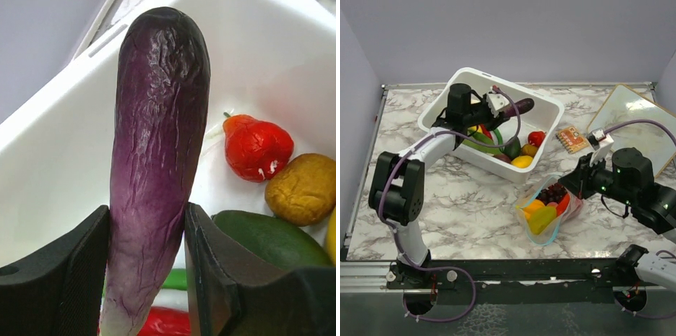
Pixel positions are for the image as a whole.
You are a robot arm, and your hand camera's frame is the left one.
- Give the depth of the surface at (43, 134) relative to the camera.
- about 24.4 cm
- How do the purple eggplant at (160, 125) and the white tub at (19, 176) compare, which is closer to the camera?
- the purple eggplant
- Tell me the distance from the viewpoint to the surface at (178, 106).
- about 12.6 cm
- Could you estimate how far the surface at (103, 77) is from the camera?
- about 24.2 cm
- Estimate how far the white tub at (19, 176) lies from the purple eggplant at (160, 125) in the physical scene.
- about 18.0 cm
